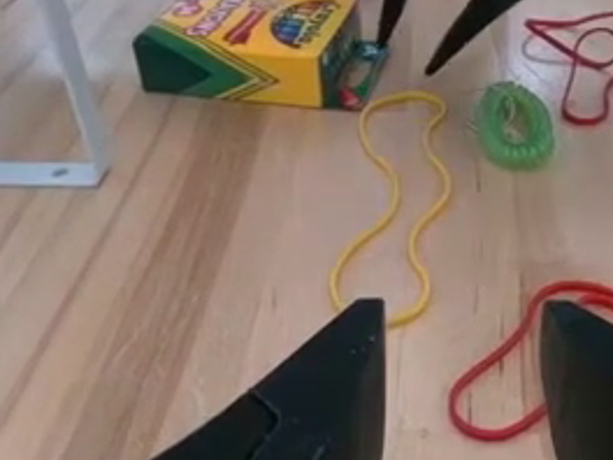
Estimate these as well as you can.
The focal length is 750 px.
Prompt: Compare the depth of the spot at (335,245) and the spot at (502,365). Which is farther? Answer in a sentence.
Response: I'd go with the spot at (335,245).

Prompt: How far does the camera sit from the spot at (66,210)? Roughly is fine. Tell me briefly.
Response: About 0.32 m.

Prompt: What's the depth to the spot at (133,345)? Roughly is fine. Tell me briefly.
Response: Roughly 0.26 m from the viewpoint.

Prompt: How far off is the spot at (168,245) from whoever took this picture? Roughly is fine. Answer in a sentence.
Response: The camera is 0.30 m from the spot at (168,245).

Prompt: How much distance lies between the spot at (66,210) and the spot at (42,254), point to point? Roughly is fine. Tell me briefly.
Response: About 0.03 m apart.

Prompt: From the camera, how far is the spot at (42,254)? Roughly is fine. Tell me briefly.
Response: Roughly 0.30 m.

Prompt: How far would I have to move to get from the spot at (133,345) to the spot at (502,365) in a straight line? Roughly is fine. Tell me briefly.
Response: About 0.12 m, straight-line.

